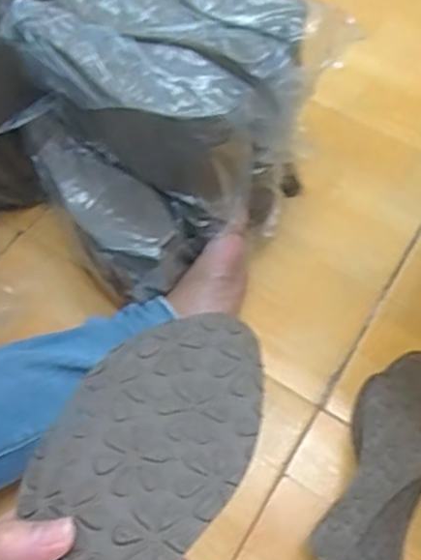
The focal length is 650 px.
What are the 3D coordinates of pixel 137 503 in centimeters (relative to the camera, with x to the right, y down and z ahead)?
(-3.2, 9.8, 28.5)

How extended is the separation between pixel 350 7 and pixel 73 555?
2.955ft

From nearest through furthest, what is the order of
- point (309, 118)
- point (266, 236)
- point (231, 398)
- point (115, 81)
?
1. point (231, 398)
2. point (115, 81)
3. point (266, 236)
4. point (309, 118)

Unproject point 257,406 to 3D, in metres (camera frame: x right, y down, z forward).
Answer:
(0.022, 0.060, 0.310)

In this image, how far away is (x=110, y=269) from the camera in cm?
64.9

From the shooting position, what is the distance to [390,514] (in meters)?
0.598

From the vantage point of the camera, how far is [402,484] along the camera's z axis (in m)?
0.601

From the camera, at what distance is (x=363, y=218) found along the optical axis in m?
0.822

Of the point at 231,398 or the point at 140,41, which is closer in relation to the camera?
the point at 231,398

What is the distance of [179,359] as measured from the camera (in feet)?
1.054

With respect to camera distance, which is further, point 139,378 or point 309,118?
point 309,118

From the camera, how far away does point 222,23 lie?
623 mm

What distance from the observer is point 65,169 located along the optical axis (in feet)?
2.168

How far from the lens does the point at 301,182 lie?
32.52 inches

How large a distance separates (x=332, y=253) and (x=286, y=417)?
22.1 cm

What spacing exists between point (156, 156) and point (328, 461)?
35.1 cm

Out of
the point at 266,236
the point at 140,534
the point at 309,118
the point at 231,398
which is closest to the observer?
the point at 140,534

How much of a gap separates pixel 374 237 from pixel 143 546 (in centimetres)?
60.1

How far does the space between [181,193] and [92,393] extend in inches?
14.55

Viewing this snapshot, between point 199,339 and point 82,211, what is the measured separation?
0.352 meters

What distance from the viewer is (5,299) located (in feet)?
2.303

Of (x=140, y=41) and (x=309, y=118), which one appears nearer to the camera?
(x=140, y=41)

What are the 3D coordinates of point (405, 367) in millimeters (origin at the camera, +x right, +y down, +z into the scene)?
(194, 87, 658)
